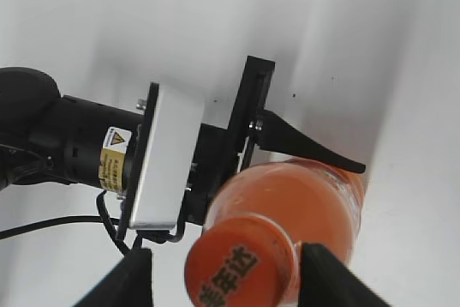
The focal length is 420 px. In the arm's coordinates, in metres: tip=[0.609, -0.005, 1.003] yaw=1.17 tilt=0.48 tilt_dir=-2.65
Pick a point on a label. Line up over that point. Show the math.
Label: pixel (117, 137)
Where the gripper would land: (336, 181)
Error right in the picture ~ -0.147 m
Error up in the picture ~ 0.040 m
Picture right, in the arm's axes = (cos(yaw), sin(yaw)) = (cos(1.17), sin(1.17)) = (0.390, 0.921)
Picture up, in the arm's axes = (-sin(yaw), cos(yaw)) = (-0.921, 0.390)
Move = error right * picture right + error up * picture up = -0.147 * (0.390, 0.921) + 0.040 * (-0.921, 0.390) = (-0.094, -0.120) m
Target = tip + move = (0.609, -0.005) + (-0.094, -0.120) = (0.515, -0.125) m
Length of the move = sqrt((-0.094)**2 + (-0.120)**2) = 0.152 m
Lined up before moving (within 0.02 m)? 0.152 >= 0.02, so no
